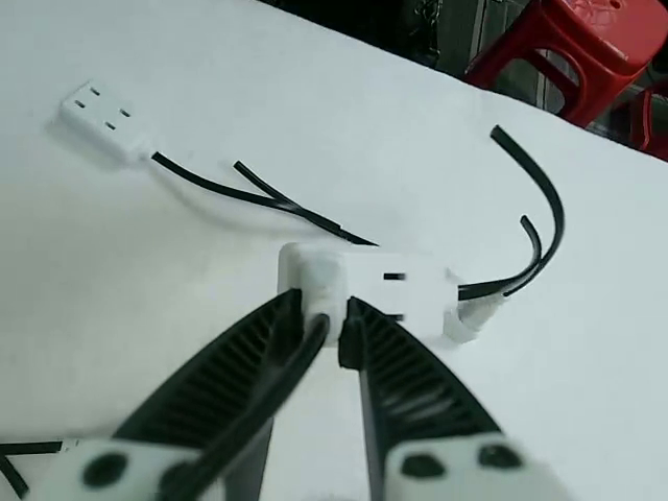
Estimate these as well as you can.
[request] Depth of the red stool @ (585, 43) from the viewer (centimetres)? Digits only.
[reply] 81.2
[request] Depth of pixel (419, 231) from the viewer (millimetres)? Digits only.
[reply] 318
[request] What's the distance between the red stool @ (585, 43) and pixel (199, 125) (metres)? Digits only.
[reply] 0.771
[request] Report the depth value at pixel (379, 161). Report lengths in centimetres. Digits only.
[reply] 32.9
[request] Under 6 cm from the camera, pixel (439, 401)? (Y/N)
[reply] N
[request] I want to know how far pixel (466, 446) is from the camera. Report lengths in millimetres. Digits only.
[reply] 79
